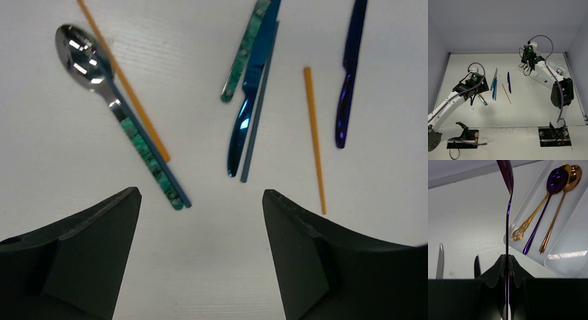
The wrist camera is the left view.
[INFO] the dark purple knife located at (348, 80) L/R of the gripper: right
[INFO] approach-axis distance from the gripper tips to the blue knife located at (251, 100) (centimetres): 16.2
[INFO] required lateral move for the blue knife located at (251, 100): right
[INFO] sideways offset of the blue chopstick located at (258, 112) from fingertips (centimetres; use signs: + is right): +5.9
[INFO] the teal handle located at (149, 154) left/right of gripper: left
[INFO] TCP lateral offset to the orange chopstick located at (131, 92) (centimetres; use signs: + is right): -7.8
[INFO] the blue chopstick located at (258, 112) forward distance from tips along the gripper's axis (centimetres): 15.5
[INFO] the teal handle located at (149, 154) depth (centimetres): 27.5
